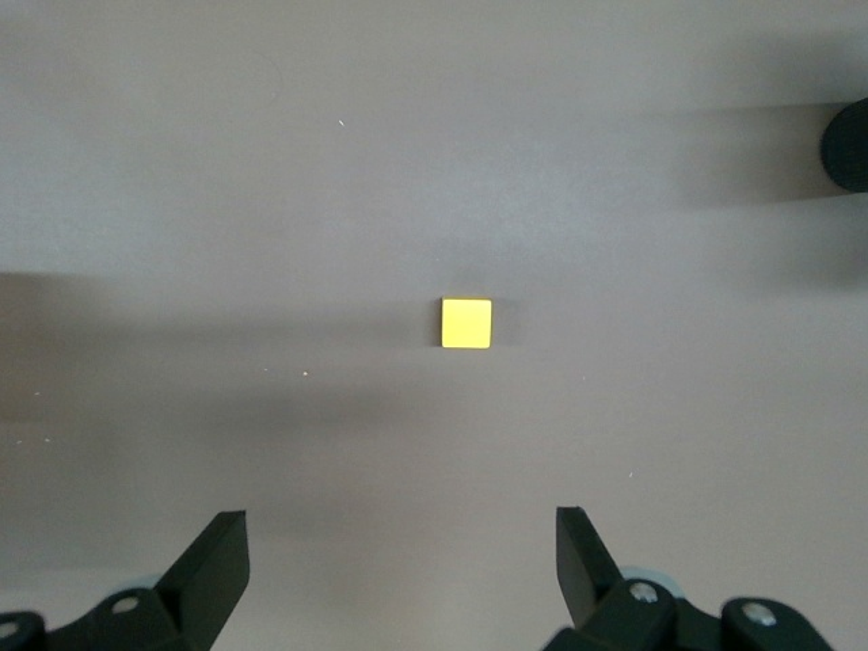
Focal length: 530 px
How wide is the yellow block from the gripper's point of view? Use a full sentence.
The physical width of the yellow block comes out to 4.9 centimetres.
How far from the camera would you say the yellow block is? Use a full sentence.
The estimated depth of the yellow block from the camera is 53.0 centimetres.
